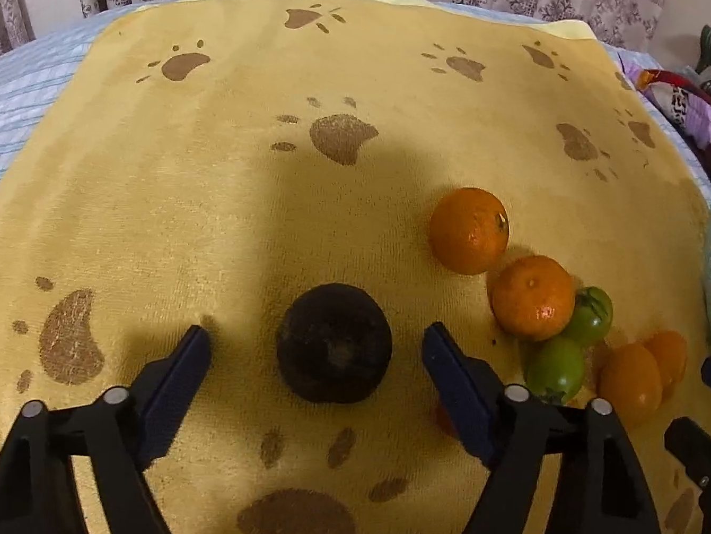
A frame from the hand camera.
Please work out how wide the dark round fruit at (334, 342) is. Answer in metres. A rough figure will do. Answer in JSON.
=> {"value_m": 0.04}
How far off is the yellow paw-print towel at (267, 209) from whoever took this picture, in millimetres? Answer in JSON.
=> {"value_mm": 145}
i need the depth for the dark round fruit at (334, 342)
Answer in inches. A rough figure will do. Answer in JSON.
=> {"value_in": 4}
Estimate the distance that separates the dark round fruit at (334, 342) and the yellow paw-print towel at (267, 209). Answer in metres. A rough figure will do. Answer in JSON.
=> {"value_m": 0.07}
